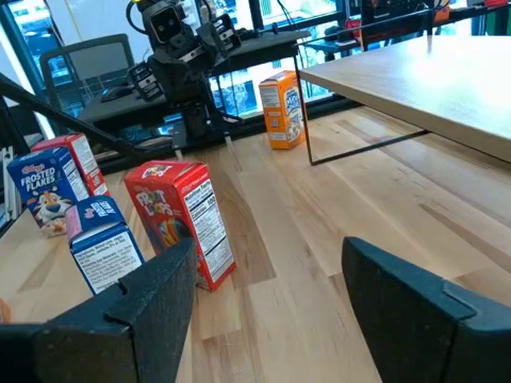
Quick check: is the hand left or right of the red box at (168, 185) in the frame?
A. right
B. left
Answer: A
Gripper needs clearance from the blue cereal box at (108, 256). Right or left?
A. right
B. left
Answer: A
Does a forward move of 90mm take the gripper's fingertips past the blue cereal box at (108, 256)?
A. Yes
B. No
Answer: B
